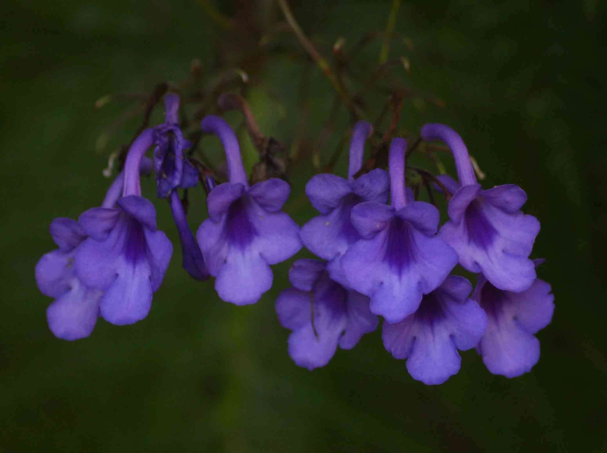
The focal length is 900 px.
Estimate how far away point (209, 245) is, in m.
0.207
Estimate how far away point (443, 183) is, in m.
0.222
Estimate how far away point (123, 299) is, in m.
0.204
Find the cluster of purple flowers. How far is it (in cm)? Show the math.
Location: (345, 244)
Opposite edges: (50, 229), (549, 288)
Apparent span = sqrt((549 - 50)^2 + (288 - 229)^2) = 502 px
Actual span ≈ 11.7 cm
Depth = focal length * actual span / apparent span = 900 * 11.7 / 502 = 21.0 cm
